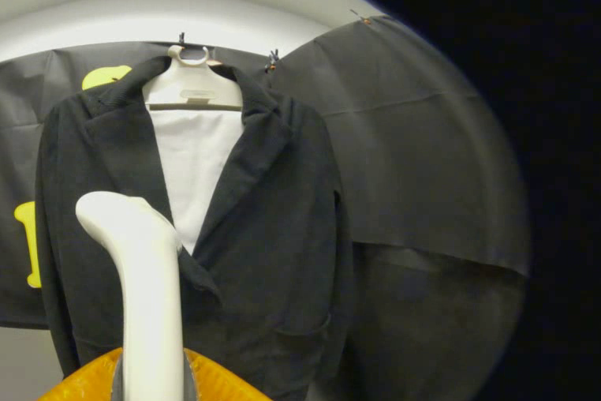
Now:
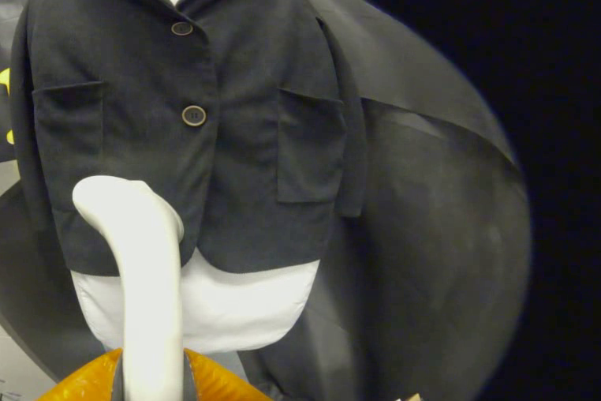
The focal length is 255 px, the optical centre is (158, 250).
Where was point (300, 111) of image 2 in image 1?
[294, 345]
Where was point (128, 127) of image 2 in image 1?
hidden
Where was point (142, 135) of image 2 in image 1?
hidden
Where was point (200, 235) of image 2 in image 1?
out of view
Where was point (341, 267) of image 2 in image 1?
[335, 385]
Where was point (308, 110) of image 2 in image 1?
[301, 342]
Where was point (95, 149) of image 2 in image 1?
hidden
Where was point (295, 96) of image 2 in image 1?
[292, 335]
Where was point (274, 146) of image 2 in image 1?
[267, 375]
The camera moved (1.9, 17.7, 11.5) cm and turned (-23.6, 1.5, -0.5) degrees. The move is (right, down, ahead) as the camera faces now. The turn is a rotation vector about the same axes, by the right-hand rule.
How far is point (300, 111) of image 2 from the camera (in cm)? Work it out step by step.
In image 1: (294, 345)
Lens distortion: too large to triangulate
Depth ≈ 18.4 cm
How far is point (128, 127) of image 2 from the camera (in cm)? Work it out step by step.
In image 1: hidden, so can't triangulate
Depth ≈ 20.3 cm
